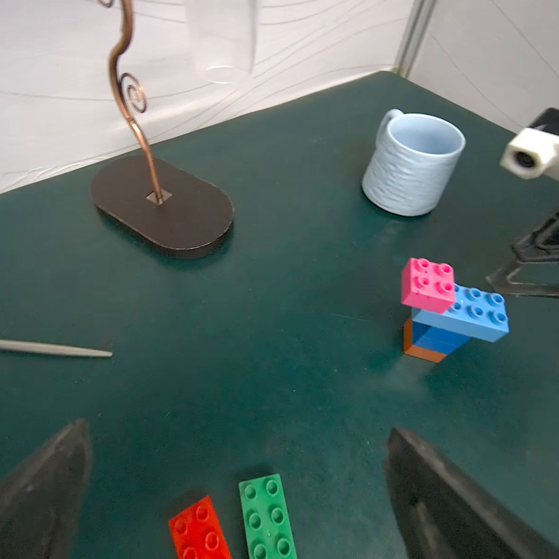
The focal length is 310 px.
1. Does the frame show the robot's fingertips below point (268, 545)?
no
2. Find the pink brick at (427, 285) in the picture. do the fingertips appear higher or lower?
lower
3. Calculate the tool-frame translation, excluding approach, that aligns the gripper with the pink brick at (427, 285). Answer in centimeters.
right: 14.4 and down: 2.8
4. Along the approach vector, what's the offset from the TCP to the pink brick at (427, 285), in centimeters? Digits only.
14.6
